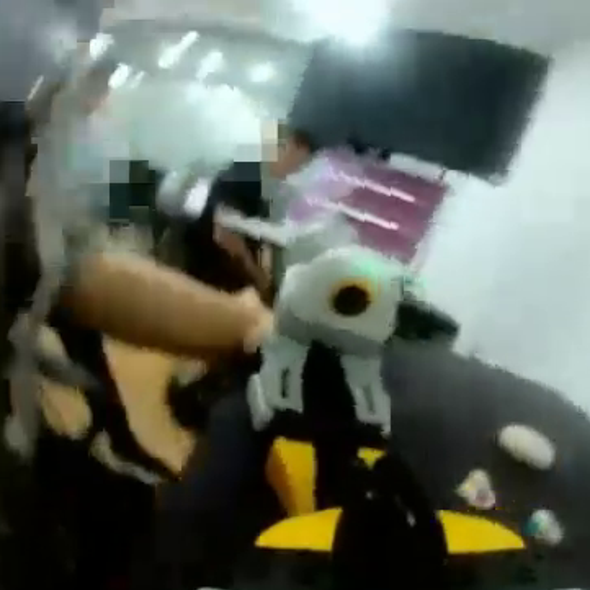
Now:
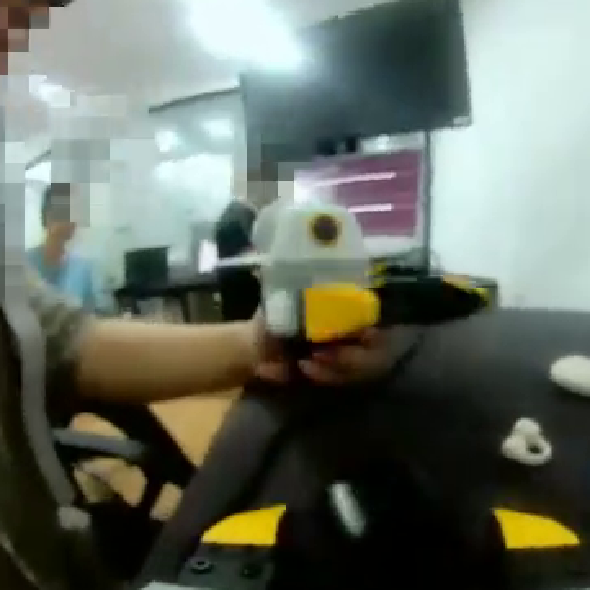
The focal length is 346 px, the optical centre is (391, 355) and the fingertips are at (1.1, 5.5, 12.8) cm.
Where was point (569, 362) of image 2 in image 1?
[515, 431]
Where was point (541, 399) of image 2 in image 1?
[489, 456]
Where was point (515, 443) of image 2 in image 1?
[467, 489]
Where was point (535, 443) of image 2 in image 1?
[483, 494]
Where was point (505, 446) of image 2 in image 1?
[460, 489]
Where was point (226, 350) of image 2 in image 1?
[210, 320]
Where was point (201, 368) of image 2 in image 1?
[186, 333]
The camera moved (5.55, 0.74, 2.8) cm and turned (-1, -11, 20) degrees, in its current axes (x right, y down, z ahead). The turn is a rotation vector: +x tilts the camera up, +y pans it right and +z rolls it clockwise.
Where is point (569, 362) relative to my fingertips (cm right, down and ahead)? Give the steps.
Match in image 1: (515, 431)
Lens distortion: too large to triangulate
Depth by eye ≈ 27.7 cm
Right of the camera ≈ 15.7 cm
Down from the camera ≈ 0.6 cm
Offset = (right, down, depth) − fingertips = (15.7, 0.6, 27.7) − (1.1, 5.5, 12.8) = (14.6, -4.9, 14.9) cm
Between the fingers? no
